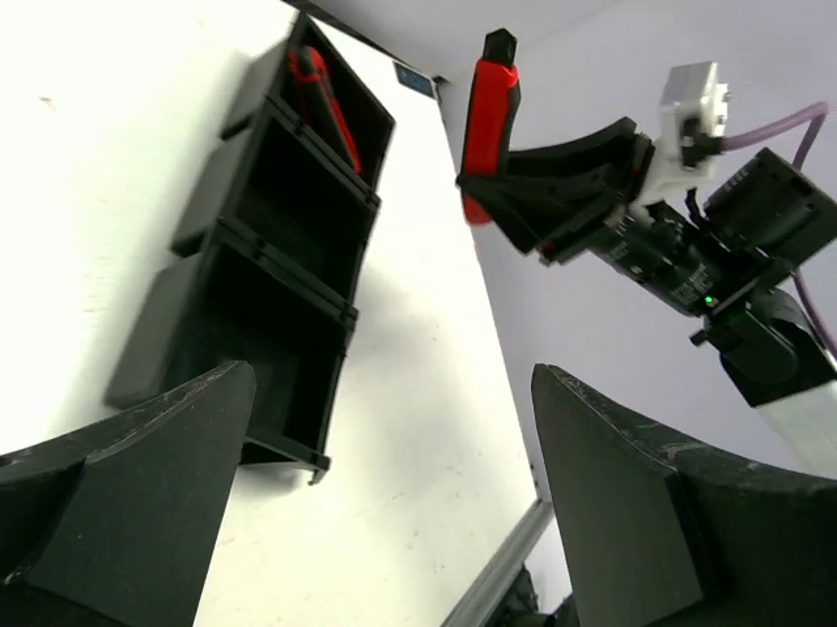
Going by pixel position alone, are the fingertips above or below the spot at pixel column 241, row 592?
Above.

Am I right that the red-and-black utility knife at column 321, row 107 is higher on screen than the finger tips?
Yes.

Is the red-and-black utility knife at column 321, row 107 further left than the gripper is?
Yes.

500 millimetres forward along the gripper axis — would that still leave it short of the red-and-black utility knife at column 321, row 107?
No.

